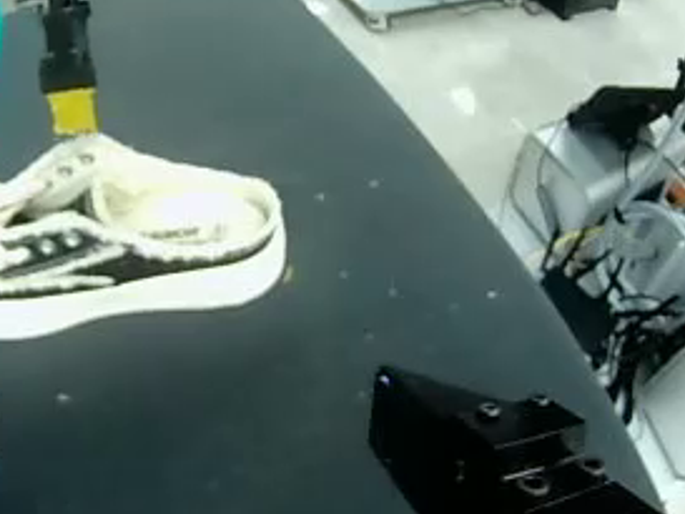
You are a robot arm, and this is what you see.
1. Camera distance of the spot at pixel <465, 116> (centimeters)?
158.6 centimeters.
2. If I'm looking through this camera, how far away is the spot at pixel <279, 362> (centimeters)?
31.6 centimeters.
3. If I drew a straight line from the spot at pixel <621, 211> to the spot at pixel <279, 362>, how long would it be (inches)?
34.0 inches.
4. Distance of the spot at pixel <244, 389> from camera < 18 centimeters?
No.
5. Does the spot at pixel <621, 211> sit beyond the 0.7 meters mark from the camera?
Yes.
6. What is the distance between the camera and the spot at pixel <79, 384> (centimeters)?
29.8 centimeters.
